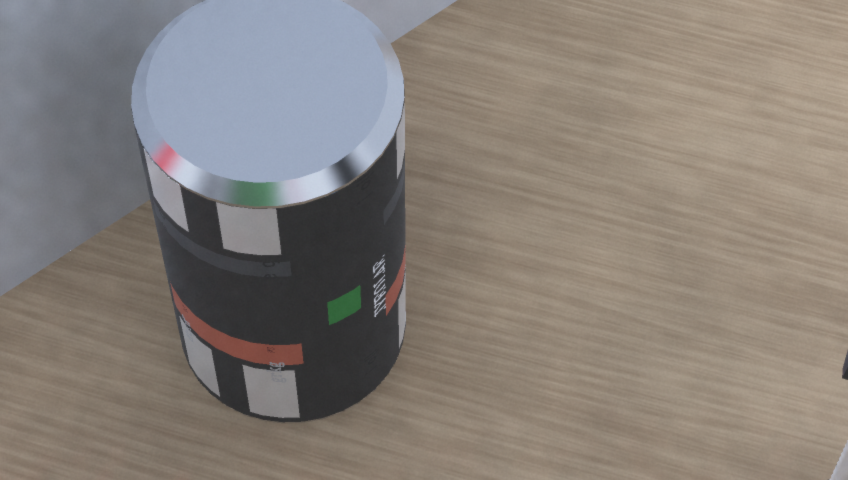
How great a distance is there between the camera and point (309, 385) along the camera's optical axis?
1.687ft

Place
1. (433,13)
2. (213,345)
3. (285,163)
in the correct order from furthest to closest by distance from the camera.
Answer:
(433,13)
(213,345)
(285,163)

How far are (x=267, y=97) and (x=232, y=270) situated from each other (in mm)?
46

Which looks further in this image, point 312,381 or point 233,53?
point 312,381

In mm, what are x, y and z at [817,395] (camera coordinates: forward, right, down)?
(543, 114, 45)

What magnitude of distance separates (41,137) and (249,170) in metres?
0.105

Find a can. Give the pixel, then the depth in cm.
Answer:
(278, 200), 43.5 cm

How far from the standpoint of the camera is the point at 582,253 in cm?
56.8

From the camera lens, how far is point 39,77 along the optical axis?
19.63 inches

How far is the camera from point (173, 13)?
0.519 m

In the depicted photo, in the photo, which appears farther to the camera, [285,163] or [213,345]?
[213,345]

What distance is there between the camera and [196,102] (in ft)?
1.464

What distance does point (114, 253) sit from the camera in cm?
56.7

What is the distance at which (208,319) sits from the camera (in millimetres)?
493

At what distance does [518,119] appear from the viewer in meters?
0.594

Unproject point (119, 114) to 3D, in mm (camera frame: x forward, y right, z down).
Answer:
(535, -87, -36)

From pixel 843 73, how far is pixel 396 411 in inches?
7.40

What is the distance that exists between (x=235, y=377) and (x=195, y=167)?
95mm
